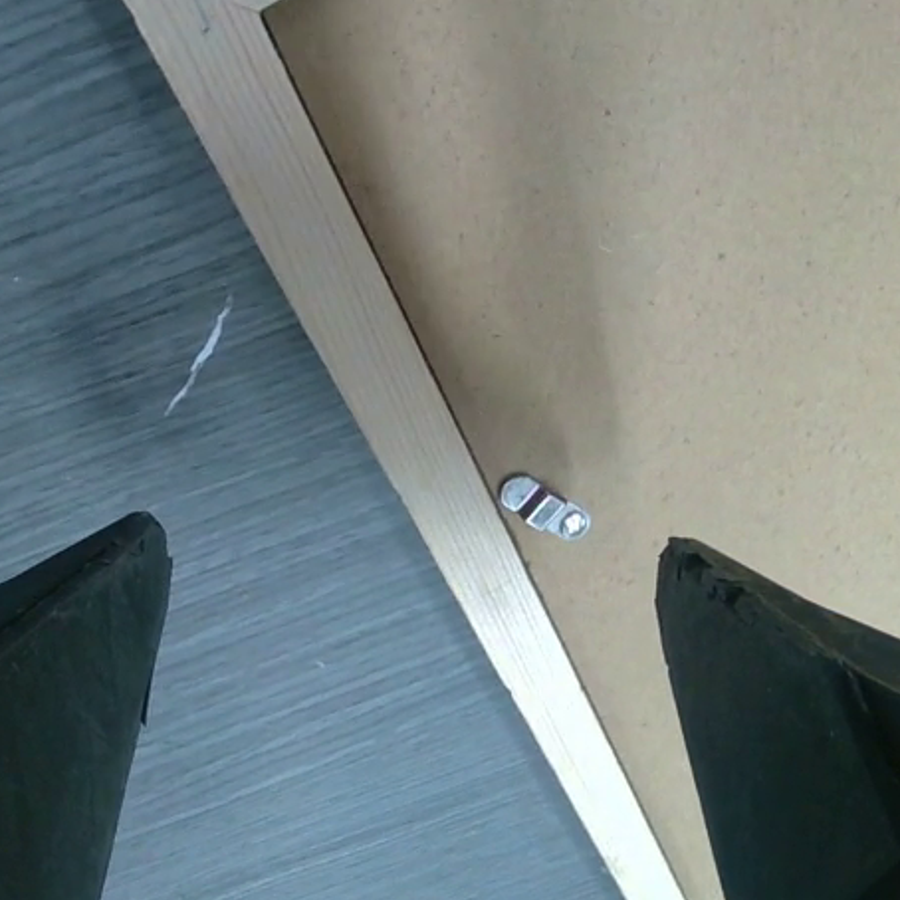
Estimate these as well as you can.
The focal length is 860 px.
Operator: Where does the small metal clip at 552,514 sit laterally compared with the fingertips in centimeters? No need to be exact. Write numbers in words.
Robot: right: three centimetres
Operator: how far is the small metal clip at 552,514 in front of gripper along the direction its pointing
Report lengths in centimeters. No need to be exact. Write numbers in words.
Robot: two centimetres
